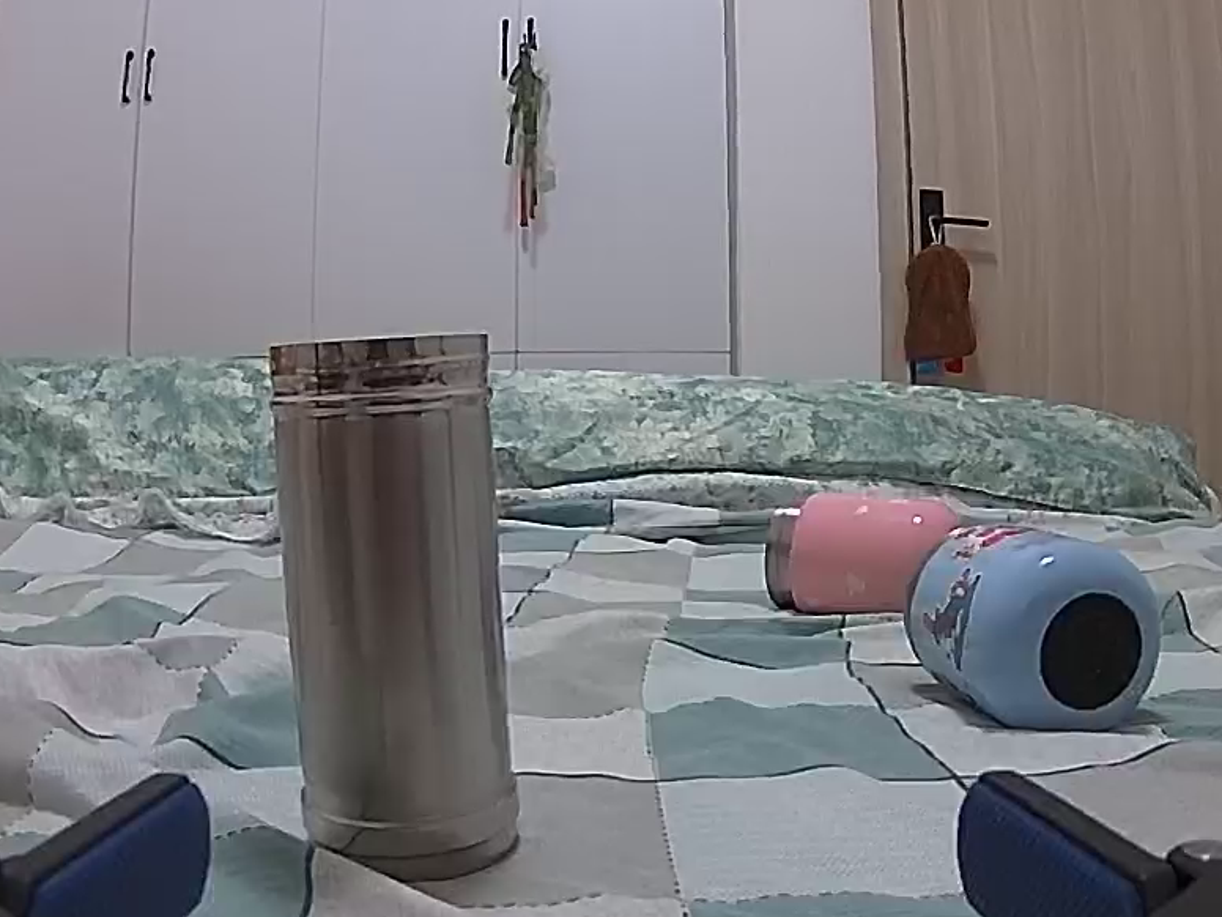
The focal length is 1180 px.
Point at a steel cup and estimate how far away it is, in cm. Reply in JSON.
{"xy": [396, 637], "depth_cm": 30.1}
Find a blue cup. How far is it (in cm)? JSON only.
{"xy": [1035, 624], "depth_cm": 42.1}
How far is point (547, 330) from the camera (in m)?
2.341
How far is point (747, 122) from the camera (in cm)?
229.6
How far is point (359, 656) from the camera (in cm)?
30.2
